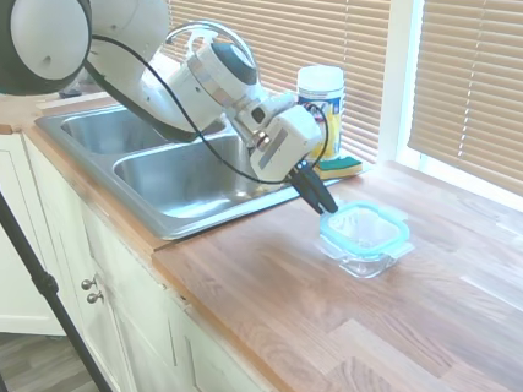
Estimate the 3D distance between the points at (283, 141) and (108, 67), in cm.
30.2
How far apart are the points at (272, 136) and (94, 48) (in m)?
0.33
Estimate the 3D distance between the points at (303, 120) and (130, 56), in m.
0.28
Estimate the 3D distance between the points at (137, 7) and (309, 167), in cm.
38.5
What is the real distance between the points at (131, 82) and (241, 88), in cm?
18.0
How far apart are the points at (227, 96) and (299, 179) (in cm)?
18.7
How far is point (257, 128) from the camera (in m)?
0.79
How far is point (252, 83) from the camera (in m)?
0.76
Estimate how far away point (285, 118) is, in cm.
74.5
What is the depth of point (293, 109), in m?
0.76
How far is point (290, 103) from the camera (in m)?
0.77
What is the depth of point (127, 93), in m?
0.62
